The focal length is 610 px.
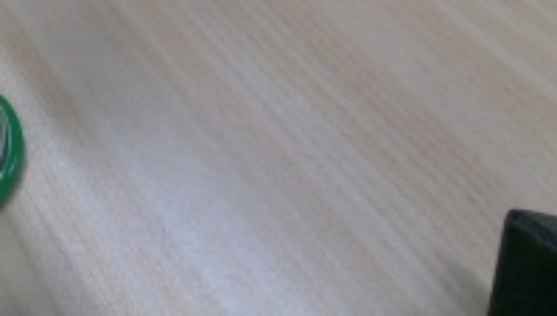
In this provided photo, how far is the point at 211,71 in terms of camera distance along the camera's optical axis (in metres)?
0.13

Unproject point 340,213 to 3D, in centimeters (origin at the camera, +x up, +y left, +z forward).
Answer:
(-1.0, -1.1, 11.5)

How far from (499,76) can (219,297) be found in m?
0.08

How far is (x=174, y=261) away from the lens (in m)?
0.10

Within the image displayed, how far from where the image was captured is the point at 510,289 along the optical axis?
0.293 ft

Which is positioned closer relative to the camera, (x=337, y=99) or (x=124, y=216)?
(x=124, y=216)

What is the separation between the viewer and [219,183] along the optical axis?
11.5 centimetres

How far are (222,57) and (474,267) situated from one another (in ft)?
0.21

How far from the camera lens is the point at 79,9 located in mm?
135

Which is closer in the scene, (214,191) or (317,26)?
(214,191)

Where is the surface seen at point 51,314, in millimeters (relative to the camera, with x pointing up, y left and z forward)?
(-27, 38, 97)

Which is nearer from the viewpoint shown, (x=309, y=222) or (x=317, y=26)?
(x=309, y=222)

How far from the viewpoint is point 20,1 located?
134mm

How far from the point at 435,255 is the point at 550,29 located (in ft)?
0.21

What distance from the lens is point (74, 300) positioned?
0.325ft

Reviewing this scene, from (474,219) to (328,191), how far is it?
1.05 inches

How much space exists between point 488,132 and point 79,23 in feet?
0.29

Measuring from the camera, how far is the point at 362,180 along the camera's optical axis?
0.12m

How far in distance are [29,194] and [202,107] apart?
39mm

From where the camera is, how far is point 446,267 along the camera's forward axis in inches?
4.39

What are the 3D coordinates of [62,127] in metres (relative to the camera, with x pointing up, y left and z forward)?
(0.006, 0.043, 0.118)
